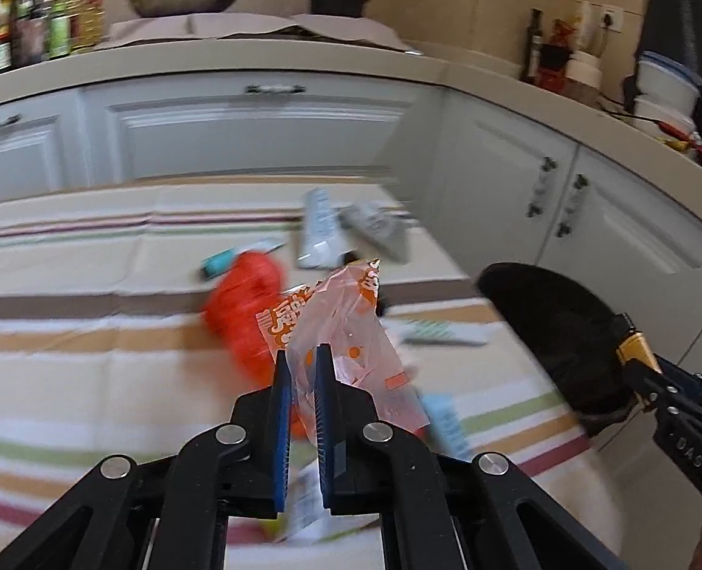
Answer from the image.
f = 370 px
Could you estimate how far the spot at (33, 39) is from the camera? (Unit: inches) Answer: Roughly 16.9 in
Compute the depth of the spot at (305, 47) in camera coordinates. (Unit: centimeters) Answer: Roughly 62.0 cm
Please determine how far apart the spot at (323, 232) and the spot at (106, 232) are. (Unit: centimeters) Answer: Roughly 22.4 cm
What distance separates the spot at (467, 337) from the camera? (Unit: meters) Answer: Roughly 0.268 m
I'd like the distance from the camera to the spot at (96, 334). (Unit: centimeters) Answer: Roughly 21.5 cm
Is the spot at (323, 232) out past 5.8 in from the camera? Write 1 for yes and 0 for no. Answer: 1
